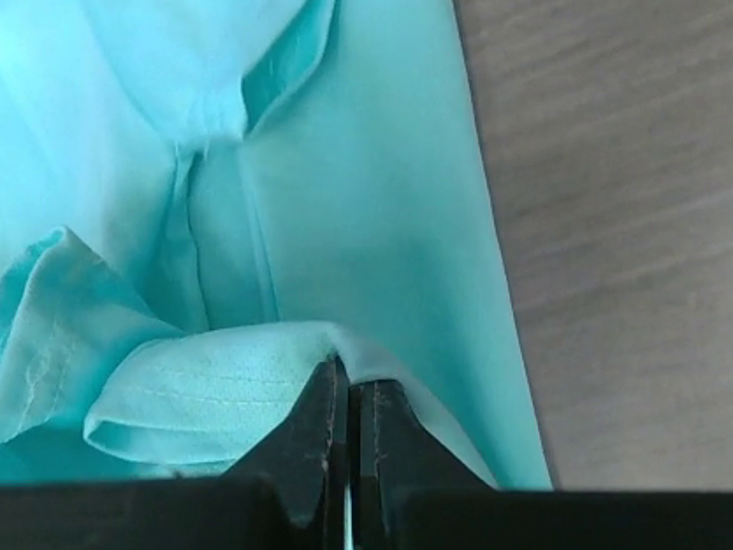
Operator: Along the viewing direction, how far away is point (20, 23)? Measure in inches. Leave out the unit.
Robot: 9.9
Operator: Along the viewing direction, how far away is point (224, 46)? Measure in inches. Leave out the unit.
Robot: 8.5
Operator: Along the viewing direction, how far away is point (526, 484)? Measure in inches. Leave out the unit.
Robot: 8.5
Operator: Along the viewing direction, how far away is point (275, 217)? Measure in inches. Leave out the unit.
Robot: 9.1
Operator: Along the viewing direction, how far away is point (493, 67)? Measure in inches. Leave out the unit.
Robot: 8.1
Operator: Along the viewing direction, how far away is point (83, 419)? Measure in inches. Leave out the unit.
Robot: 6.7
